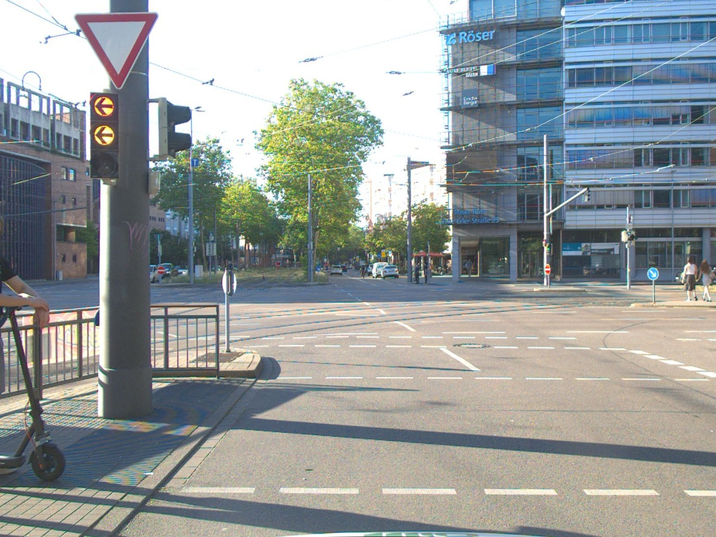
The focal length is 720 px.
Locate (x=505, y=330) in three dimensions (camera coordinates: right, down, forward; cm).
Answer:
(357, 142, 1735)

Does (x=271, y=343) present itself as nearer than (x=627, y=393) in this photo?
No

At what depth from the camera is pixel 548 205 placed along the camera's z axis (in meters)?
60.2

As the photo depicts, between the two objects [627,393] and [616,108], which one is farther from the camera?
[616,108]

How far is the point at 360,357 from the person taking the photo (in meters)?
12.3

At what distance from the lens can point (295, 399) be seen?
850cm

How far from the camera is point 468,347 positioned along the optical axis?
1379 cm

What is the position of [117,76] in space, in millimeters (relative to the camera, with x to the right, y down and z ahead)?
(-2412, -1838, 7335)

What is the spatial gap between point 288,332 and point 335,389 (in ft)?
27.8

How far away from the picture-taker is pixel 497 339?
15.3 meters

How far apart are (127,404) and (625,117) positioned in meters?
58.6

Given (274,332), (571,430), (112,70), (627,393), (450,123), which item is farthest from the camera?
(450,123)

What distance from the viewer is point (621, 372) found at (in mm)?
10616

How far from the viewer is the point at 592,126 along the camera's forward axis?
59.6 meters

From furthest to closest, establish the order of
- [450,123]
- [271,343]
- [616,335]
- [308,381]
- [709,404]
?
[450,123], [616,335], [271,343], [308,381], [709,404]

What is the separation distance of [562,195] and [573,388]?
53615mm

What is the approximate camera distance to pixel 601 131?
59.3m

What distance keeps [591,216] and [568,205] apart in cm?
212

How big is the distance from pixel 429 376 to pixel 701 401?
356cm

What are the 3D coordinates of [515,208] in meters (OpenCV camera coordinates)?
(13.68, -4.99, 62.43)

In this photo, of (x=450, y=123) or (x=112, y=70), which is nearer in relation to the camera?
(x=112, y=70)

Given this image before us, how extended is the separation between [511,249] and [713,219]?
1643 cm

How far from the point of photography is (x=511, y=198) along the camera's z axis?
62491 millimetres
